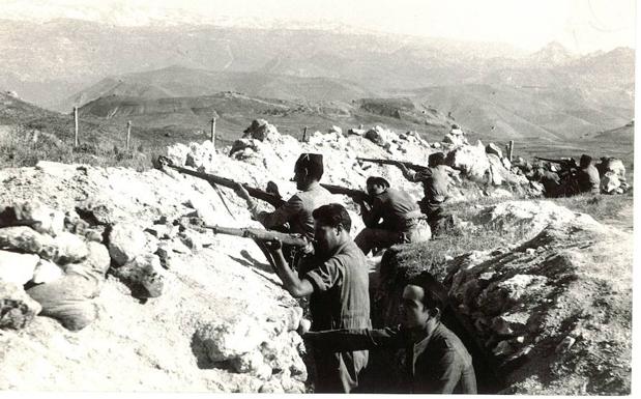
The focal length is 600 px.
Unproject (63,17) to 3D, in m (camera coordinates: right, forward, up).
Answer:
(-8.00, 18.69, 5.68)

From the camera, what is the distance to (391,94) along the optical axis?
54719 millimetres

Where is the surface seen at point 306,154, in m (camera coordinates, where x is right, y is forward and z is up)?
(-0.14, 5.60, 0.42)

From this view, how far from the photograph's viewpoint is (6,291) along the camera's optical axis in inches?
169

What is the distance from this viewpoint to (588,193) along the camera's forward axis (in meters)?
12.4

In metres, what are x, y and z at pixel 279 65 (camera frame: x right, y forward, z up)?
(-3.96, 57.41, 12.78)

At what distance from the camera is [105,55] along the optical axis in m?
38.1

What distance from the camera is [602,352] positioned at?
470 centimetres

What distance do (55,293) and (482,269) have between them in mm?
4437

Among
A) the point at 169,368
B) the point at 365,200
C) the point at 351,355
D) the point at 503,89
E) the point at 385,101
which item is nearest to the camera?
the point at 351,355

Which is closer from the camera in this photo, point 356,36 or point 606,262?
point 606,262

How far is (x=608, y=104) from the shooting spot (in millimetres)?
44094

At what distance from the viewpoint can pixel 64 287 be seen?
15.5 ft

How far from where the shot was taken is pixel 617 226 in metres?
9.27

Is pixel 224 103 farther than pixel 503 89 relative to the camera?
No

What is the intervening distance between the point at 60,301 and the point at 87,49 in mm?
32467

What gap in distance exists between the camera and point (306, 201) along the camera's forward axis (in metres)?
5.64

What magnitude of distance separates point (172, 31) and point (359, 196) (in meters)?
31.3

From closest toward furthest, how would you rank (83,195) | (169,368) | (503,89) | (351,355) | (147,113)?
(351,355)
(169,368)
(83,195)
(147,113)
(503,89)

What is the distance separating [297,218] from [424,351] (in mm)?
2539

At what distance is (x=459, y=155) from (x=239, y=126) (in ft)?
48.9

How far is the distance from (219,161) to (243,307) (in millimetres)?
5428

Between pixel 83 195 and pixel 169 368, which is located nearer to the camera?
pixel 169 368
